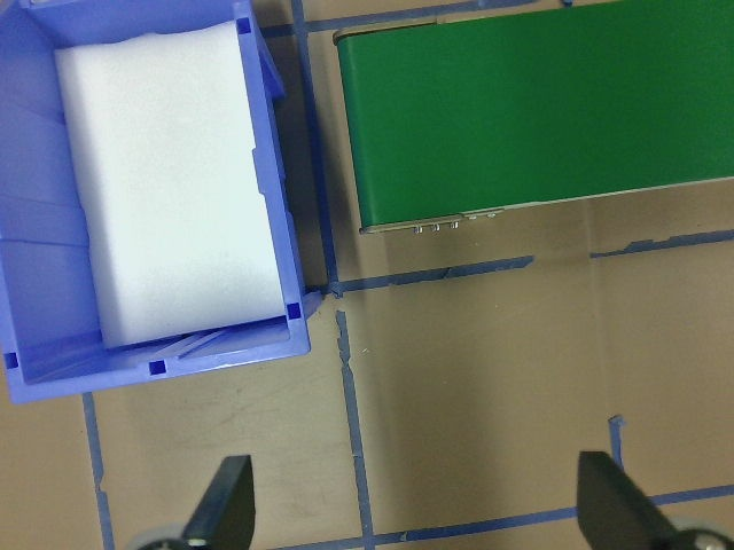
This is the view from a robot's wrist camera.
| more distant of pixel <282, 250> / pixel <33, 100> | Pixel <33, 100>. |
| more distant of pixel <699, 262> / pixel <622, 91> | Pixel <699, 262>. |
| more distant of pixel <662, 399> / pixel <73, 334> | Pixel <662, 399>. |
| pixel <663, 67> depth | 412mm. |
